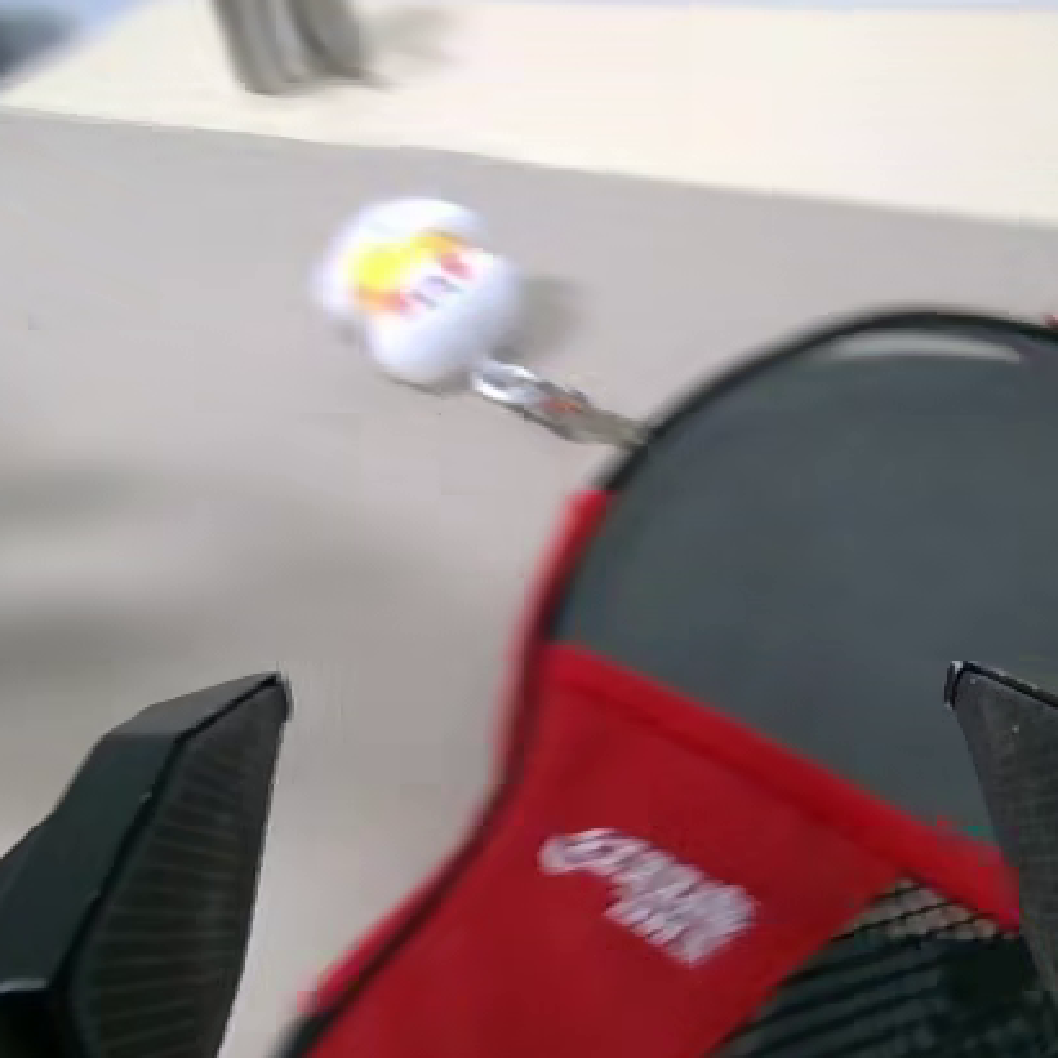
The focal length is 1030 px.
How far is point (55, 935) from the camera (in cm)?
6.1
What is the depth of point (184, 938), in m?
0.075
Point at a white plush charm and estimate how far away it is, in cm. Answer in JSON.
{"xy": [411, 282], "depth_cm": 31.7}
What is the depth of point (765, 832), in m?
0.188
